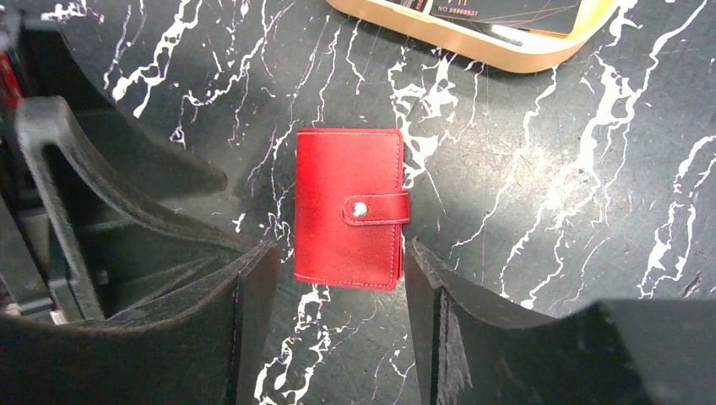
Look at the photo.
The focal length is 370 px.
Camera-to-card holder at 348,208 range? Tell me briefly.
Approximately 23.8 cm.
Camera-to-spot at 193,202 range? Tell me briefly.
Approximately 29.6 cm.
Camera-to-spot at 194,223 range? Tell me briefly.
Approximately 15.7 cm.
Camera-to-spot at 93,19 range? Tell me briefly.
Approximately 31.6 cm.
